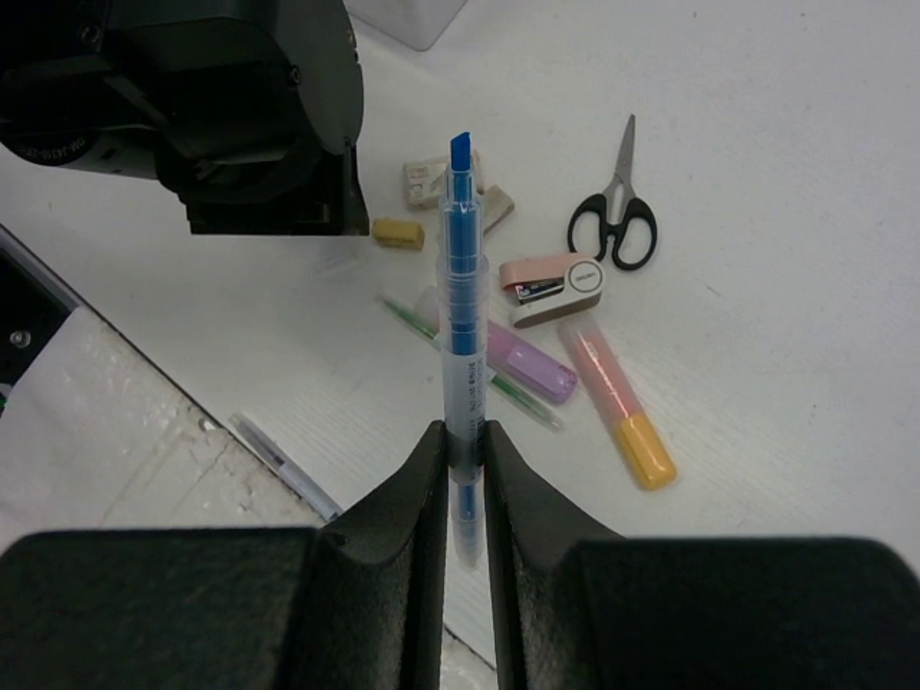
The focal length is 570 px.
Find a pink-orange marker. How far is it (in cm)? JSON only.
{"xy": [598, 370], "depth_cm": 35.3}
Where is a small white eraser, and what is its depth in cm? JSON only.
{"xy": [423, 176], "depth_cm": 39.4}
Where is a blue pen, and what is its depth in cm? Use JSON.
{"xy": [462, 262], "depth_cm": 10.8}
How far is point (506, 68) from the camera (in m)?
0.421
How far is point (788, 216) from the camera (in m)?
0.370
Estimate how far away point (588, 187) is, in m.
0.393
